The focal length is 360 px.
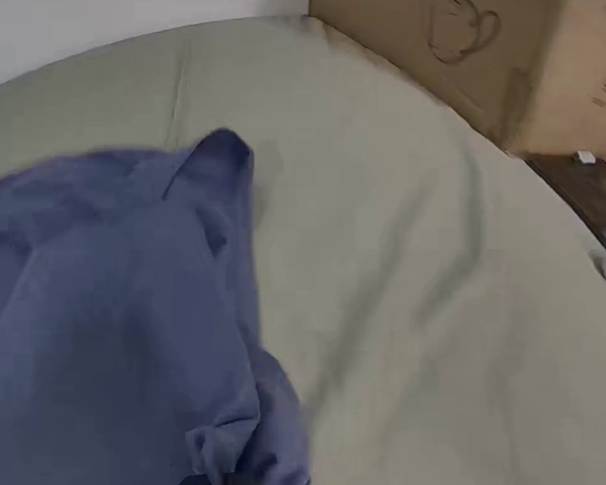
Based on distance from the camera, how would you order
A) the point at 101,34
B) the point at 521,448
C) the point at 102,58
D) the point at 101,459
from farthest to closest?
the point at 101,34, the point at 102,58, the point at 521,448, the point at 101,459

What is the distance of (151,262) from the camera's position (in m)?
0.192

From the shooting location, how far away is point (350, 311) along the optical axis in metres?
0.214

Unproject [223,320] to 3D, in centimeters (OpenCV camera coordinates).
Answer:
(-3.9, 3.8, 17.4)

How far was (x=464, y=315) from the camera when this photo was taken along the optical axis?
22.3 cm

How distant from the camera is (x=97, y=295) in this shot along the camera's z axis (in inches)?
7.02

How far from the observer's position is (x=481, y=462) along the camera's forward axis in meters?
0.160

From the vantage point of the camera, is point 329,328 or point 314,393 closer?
point 314,393

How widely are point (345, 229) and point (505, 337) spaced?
0.435ft

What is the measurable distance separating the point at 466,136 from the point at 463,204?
0.461 feet

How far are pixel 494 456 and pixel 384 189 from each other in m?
0.209

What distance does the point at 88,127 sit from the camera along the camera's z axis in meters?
0.351

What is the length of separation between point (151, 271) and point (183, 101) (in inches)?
10.72

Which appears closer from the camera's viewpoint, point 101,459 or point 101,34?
point 101,459

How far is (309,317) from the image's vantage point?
0.208 meters

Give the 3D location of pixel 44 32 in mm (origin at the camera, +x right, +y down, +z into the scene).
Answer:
(-471, -469, 538)

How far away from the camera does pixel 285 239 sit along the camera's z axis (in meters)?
0.247

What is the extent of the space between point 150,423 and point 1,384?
0.311 feet

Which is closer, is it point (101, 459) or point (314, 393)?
point (101, 459)

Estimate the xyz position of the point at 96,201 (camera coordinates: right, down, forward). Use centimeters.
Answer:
(-14.3, -3.6, 23.0)

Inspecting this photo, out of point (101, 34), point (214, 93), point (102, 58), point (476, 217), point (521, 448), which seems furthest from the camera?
point (101, 34)

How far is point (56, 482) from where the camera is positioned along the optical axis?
0.113 m

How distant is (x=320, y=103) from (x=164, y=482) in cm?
38.4
